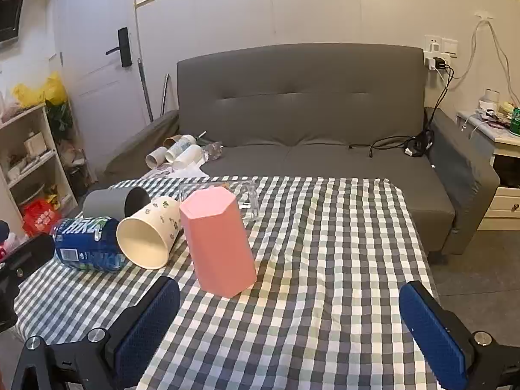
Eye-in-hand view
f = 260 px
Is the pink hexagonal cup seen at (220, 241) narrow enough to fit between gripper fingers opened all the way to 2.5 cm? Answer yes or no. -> No.
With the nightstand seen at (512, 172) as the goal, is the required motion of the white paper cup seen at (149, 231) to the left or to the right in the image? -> Right.
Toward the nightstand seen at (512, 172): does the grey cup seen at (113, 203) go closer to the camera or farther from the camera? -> Farther.
